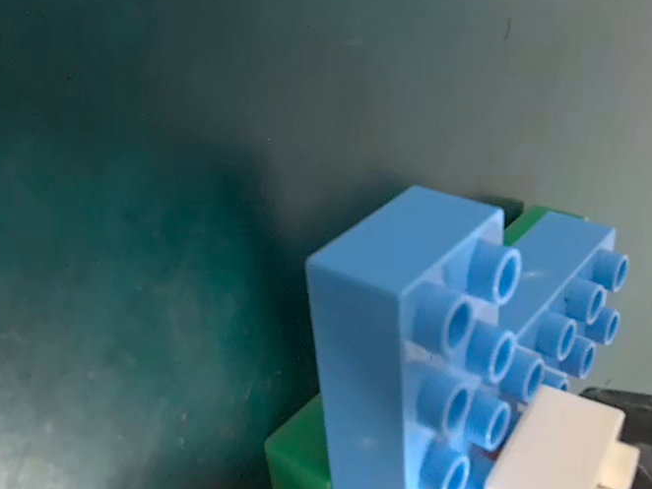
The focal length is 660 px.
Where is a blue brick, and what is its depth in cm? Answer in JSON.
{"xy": [418, 277], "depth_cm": 10.3}
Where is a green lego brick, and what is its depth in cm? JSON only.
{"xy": [299, 445], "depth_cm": 14.0}
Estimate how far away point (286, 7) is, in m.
0.11
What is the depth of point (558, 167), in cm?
22.8
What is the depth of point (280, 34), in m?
0.11
